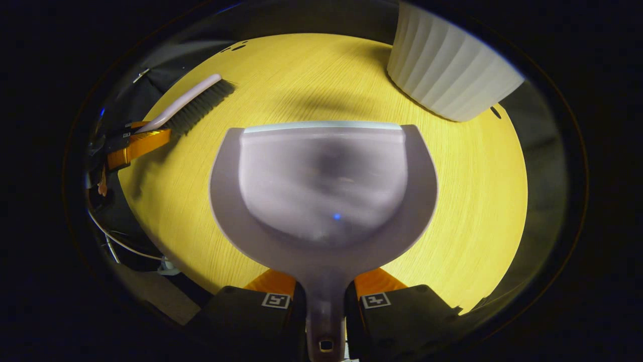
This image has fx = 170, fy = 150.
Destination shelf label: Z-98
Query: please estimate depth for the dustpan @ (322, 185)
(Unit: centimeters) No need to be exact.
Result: 14 cm.
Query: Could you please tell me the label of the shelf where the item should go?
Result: The item should go to the shelf labelled Z-98.
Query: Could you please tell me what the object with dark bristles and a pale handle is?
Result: It is a brush.
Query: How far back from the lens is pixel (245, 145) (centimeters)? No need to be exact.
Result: 15 cm.
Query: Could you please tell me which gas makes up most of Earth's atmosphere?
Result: Nitrogen
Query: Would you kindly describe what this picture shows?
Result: A gripper holds a pale dustpan over a round yellow wooden table, with a brush held by another gripper on the left and a white ribbed container at the upper right.
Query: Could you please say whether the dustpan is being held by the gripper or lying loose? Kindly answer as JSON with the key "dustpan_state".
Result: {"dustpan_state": "held"}
